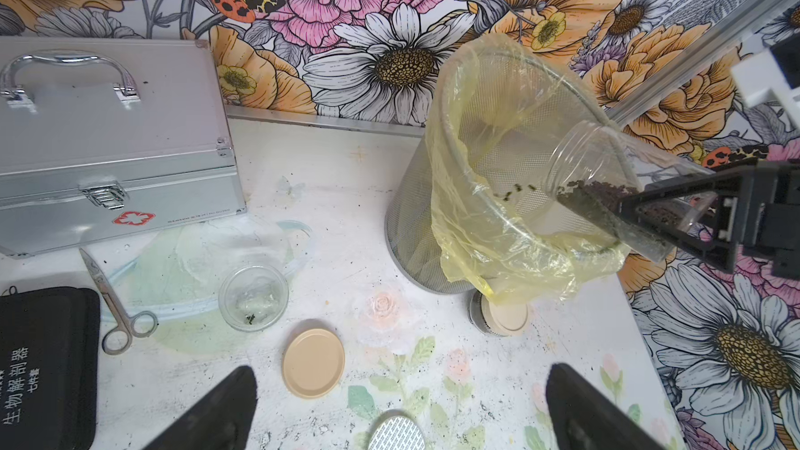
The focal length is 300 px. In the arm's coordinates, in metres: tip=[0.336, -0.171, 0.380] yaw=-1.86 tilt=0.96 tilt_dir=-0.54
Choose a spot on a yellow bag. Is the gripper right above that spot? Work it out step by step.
Yellow bag: at (474, 252)
Going straight down, the gripper lands at: (318, 374)
Offset right in the picture ~ 0.120 m
Offset up in the picture ~ 0.100 m
Picture right, in the arm's axes = (cos(yaw), sin(yaw)) = (cos(-1.86), sin(-1.86)) = (-0.285, -0.958)
Picture up, in the arm's axes = (-sin(yaw), cos(yaw)) = (0.958, -0.285)
Move = offset right * picture right + offset up * picture up = 0.120 * (-0.285, -0.958) + 0.100 * (0.958, -0.285) = (0.062, -0.143) m
Goal = tip + move = (0.336, -0.171) + (0.062, -0.143) = (0.398, -0.314) m
Distance to move = sqrt(0.062**2 + (-0.143)**2) = 0.156 m
Lined up (within 0.02 m)? 0.156 >= 0.02, so no
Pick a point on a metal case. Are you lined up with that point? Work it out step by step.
Metal case: at (103, 140)
Going straight down, the gripper lands at: (318, 374)
Offset right in the picture ~ -0.237 m
Offset up in the picture ~ 0.194 m
Picture right, in the arm's axes = (cos(yaw), sin(yaw)) = (cos(-1.86), sin(-1.86)) = (-0.285, -0.958)
Picture up, in the arm's axes = (-sin(yaw), cos(yaw)) = (0.958, -0.285)
Move = offset right * picture right + offset up * picture up = -0.237 * (-0.285, -0.958) + 0.194 * (0.958, -0.285) = (0.253, 0.172) m
Goal = tip + move = (0.336, -0.171) + (0.253, 0.172) = (0.589, 0.001) m
Distance to move = sqrt(0.253**2 + 0.172**2) = 0.306 m
Lined up (within 0.02 m)? 0.306 >= 0.02, so no
